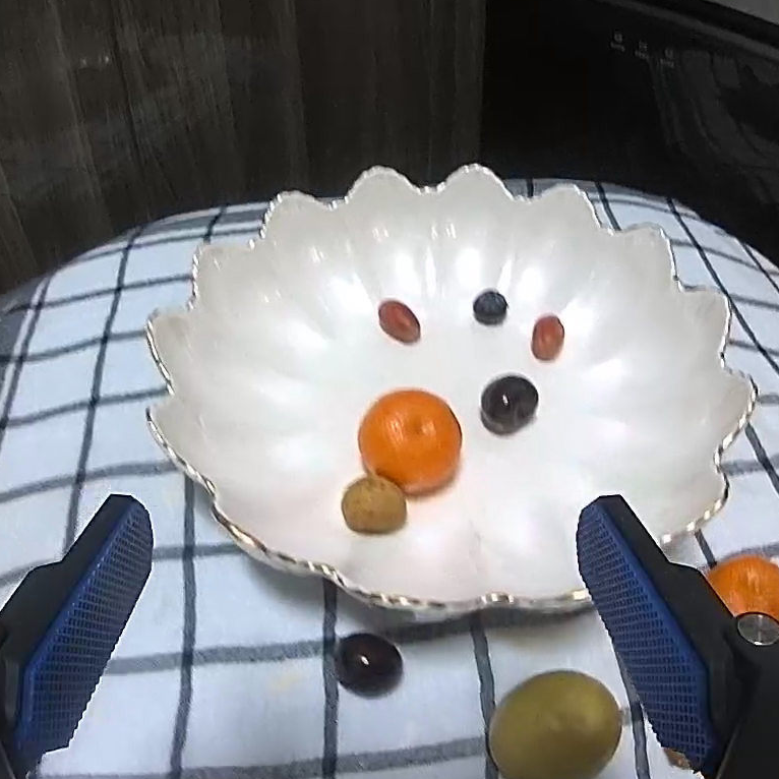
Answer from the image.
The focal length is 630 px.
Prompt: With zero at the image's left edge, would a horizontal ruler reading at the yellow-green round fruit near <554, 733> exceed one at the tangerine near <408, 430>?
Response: yes

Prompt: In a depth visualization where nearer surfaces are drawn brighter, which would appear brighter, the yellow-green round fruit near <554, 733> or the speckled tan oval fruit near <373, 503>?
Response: the yellow-green round fruit

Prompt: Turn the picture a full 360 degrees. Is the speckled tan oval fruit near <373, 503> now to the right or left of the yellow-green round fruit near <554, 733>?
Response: left

